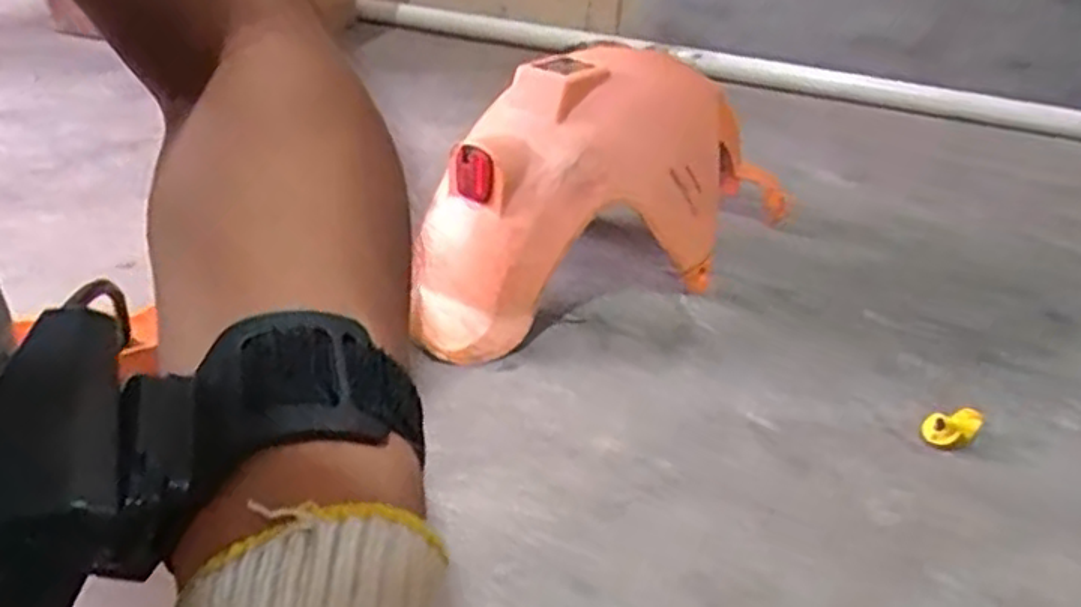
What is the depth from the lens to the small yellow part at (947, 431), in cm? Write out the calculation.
Edge pixels: (919, 433), (984, 423)
Physical span parallel to the image plane ~ 4.6 cm
Span in pixels = sqrt((984 - 919)**2 + (433 - 423)**2) = 66 px
Focal length ~ 850 px
Distance = focal length * physical span / span in pixels = 850 * 4.6 / 66 = 59.2 cm
